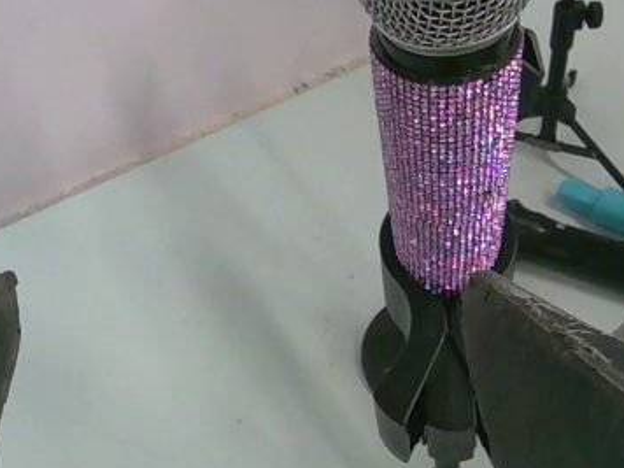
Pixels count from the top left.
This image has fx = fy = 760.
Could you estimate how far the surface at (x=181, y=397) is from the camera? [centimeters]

That's 58.7 cm.

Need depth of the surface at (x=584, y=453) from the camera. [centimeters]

Close to 10.0 cm.

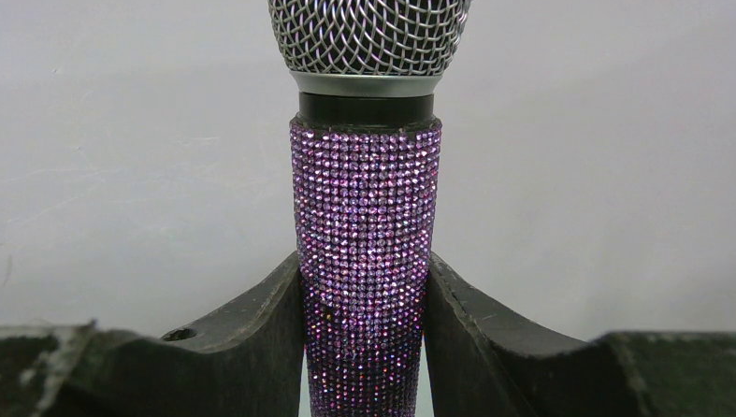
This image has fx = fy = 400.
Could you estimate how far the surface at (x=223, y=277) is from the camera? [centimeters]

That's 75.2 cm.

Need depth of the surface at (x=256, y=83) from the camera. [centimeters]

Close to 66.8 cm.

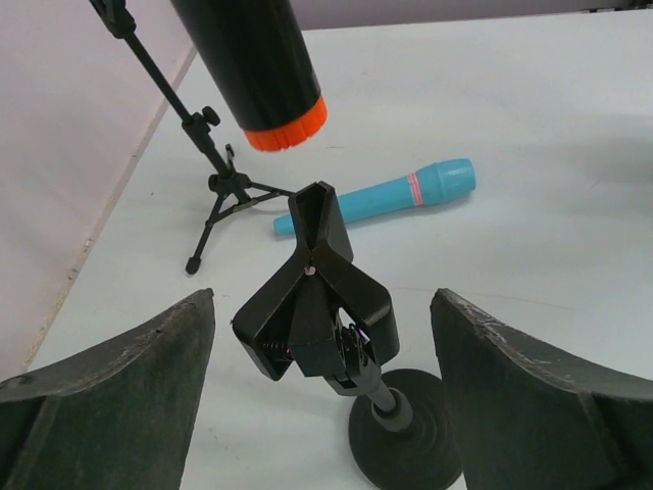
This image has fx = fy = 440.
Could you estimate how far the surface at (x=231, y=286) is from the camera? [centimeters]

That's 52.6 cm.

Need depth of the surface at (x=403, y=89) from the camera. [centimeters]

Close to 60.5 cm.

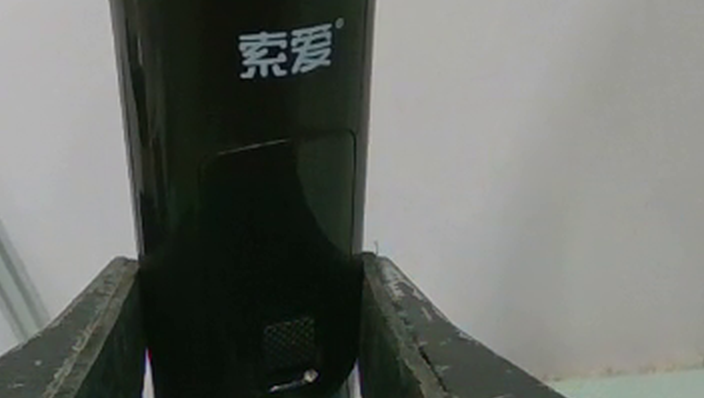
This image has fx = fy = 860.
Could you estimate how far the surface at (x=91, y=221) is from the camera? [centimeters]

That's 86.2 cm.

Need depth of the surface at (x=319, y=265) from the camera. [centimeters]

Close to 12.6 cm.

